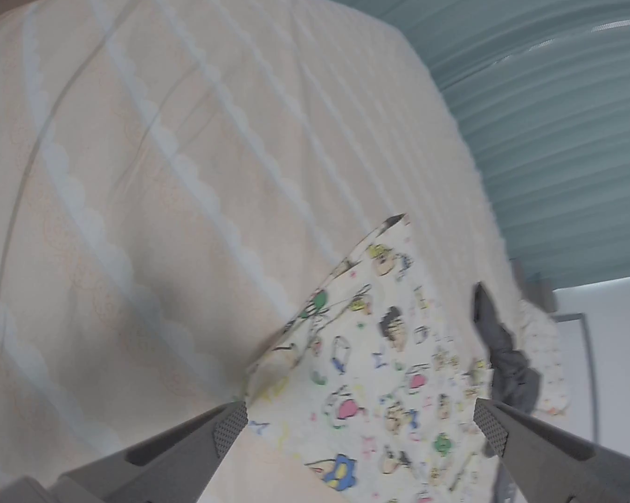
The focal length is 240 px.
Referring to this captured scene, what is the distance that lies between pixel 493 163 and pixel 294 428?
1.592 metres

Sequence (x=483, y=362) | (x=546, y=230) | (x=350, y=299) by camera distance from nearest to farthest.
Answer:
(x=350, y=299), (x=483, y=362), (x=546, y=230)

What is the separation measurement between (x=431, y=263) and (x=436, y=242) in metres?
0.066

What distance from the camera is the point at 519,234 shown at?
4.275ft

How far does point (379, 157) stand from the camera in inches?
14.29

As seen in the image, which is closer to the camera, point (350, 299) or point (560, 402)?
point (350, 299)

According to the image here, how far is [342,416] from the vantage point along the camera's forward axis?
173mm

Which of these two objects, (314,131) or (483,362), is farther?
(483,362)

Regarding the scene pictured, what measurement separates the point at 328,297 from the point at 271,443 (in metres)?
0.128

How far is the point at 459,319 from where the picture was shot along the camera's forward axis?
1.389ft

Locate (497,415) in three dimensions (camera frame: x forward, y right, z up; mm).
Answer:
(58, 64, -58)

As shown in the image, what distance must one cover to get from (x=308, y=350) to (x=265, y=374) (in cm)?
4.0

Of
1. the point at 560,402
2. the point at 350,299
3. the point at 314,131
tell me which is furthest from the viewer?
the point at 560,402

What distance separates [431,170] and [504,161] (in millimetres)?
1061

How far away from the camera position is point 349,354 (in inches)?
8.38

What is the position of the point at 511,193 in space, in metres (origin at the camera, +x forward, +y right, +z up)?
(1.186, 1.185, 0.405)

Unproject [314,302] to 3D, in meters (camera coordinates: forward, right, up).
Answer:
(0.205, -0.001, -0.044)

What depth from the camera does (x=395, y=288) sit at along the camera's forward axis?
284 millimetres

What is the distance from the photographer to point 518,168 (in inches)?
42.55

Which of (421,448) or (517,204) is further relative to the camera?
(517,204)

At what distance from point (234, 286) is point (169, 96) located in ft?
0.551

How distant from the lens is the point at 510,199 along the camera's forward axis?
1.210 m

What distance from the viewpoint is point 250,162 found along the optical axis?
0.696 feet
